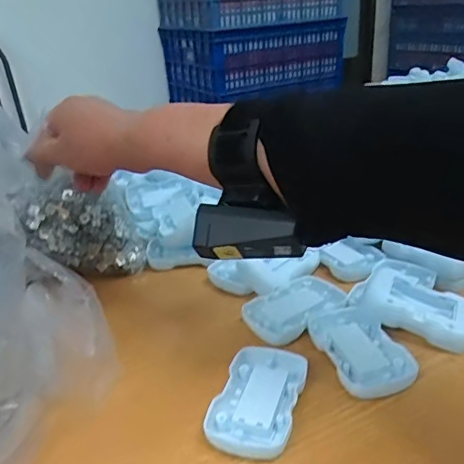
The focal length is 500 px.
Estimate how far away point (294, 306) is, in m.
0.428
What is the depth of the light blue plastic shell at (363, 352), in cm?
38.4
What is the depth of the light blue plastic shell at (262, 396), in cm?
34.5
